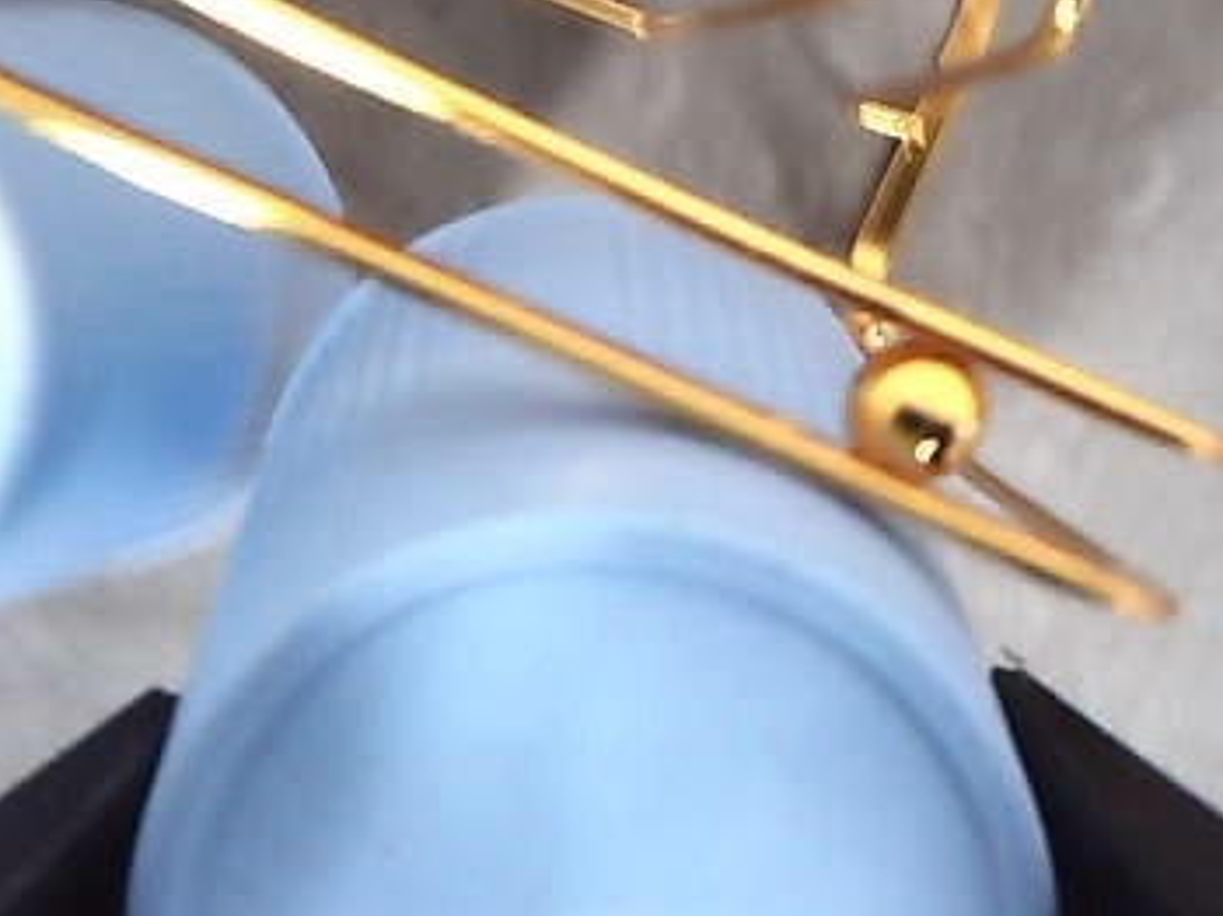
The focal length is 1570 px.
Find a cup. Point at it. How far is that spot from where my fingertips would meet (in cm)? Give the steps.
Where the fingertips would meet: at (592, 737), depth ≈ 12.3 cm
Cup: at (595, 854), depth ≈ 9.3 cm
Forward = object depth − fingertip depth = 9.3 − 12.3 = -3.0 cm
Right of the fingertips ≈ 0.0 cm
Down from the fingertips ≈ -0.1 cm
Straight-line distance = √(forward² + right² + down²) = √((-3.0)² + 0.0² + (-0.1)²) = 3.0 cm
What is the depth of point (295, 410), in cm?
13.1
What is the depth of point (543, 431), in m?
0.102
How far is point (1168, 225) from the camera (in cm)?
26.6
